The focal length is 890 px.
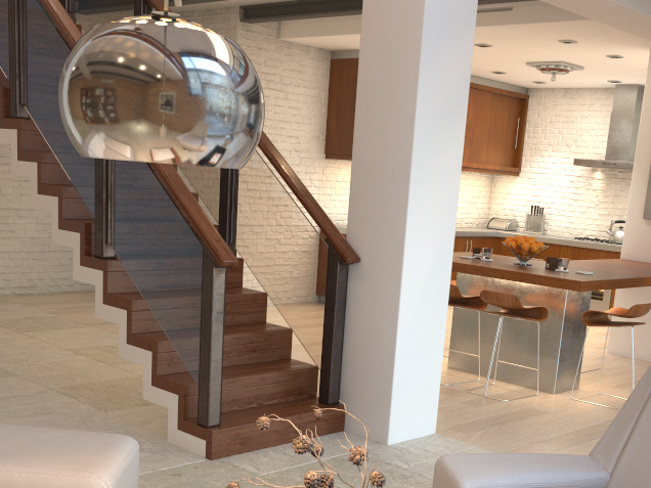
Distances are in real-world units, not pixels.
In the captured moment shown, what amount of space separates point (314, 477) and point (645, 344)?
7.13m

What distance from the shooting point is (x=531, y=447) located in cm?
515

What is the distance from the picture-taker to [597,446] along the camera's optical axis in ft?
10.9

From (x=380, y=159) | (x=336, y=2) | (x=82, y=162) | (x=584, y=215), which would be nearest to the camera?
(x=380, y=159)

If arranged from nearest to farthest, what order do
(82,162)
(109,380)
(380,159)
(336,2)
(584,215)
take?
(380,159)
(82,162)
(109,380)
(336,2)
(584,215)

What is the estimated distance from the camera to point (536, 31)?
7.97 metres

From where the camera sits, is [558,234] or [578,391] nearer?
[578,391]

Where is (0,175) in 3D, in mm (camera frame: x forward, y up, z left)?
(9432, 660, 3279)

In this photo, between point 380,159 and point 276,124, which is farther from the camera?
point 276,124

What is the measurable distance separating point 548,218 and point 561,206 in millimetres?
251

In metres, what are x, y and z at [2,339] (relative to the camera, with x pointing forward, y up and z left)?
(7.29, -0.78, 2.60)

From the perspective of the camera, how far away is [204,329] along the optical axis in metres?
4.59

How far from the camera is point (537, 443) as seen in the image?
525cm

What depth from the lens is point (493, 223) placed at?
12499 millimetres

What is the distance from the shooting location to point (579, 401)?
253 inches

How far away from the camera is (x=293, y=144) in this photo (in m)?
10.1

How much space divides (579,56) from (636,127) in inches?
89.5

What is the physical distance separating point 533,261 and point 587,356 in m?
1.47

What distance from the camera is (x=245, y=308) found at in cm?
561

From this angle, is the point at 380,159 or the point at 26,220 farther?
the point at 26,220

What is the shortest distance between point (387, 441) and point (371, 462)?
0.36 meters

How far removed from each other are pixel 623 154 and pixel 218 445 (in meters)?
8.02

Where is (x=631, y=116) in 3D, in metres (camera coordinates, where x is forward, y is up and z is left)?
(11.02, 1.52, -3.69)
